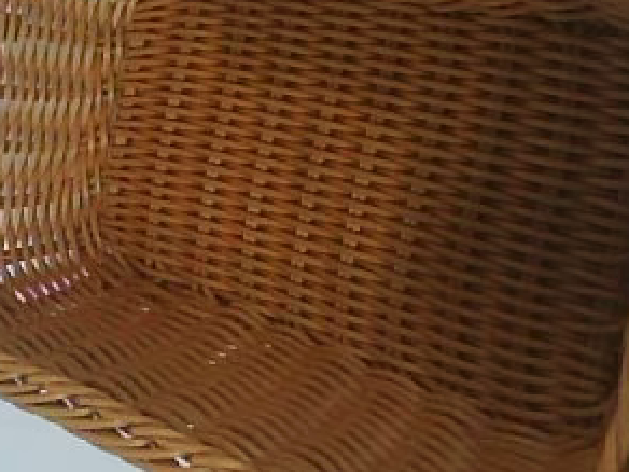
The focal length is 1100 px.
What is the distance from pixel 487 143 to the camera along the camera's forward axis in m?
0.346

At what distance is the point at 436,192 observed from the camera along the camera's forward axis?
0.356m

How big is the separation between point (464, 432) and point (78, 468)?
0.585 ft

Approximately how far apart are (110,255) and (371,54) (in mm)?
134

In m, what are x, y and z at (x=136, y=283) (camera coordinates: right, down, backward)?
(-0.067, 0.018, -0.419)

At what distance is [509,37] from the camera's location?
0.342 m

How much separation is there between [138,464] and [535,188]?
0.466 feet

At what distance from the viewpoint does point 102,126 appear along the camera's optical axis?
1.407 ft

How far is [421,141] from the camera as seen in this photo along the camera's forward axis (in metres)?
0.359

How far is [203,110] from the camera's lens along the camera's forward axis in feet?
1.334

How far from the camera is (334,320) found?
0.372 metres

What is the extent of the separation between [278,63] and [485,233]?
0.099 meters

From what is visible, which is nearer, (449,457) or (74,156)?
(449,457)

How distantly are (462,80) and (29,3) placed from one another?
0.161m

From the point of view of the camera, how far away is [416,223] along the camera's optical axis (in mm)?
358

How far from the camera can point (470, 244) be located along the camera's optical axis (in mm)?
347

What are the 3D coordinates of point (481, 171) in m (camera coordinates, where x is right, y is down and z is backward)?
(0.052, -0.020, -0.347)

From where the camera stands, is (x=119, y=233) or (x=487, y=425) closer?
(x=487, y=425)

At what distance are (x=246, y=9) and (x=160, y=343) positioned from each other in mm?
124

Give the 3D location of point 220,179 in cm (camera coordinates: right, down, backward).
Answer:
(-3.4, -2.0, -40.1)

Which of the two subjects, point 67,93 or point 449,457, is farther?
point 67,93
